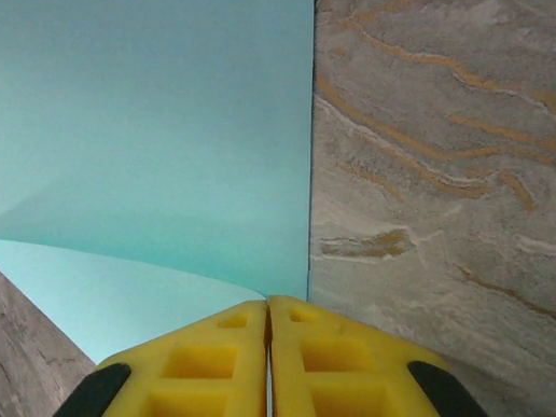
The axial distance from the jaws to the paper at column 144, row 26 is 0.076 m.
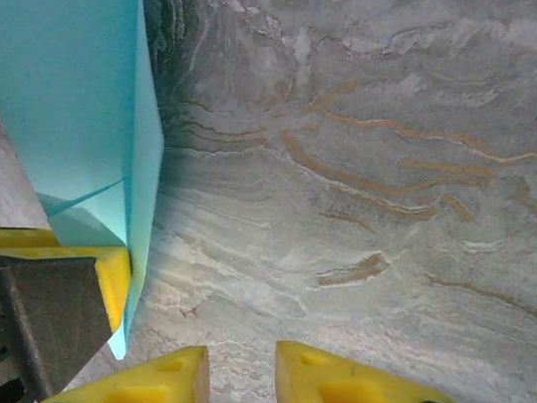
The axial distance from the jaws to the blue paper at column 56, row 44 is 0.088 m.
